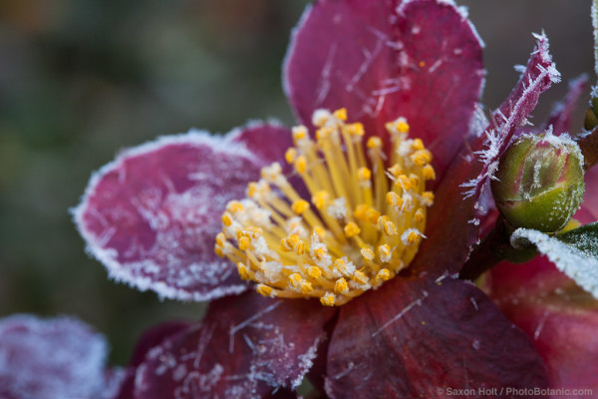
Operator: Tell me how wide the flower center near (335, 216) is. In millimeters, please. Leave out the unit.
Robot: 26
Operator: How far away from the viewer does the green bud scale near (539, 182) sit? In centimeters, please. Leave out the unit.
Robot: 9.9
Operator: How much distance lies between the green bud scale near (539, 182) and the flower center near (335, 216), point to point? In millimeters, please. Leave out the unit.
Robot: 31
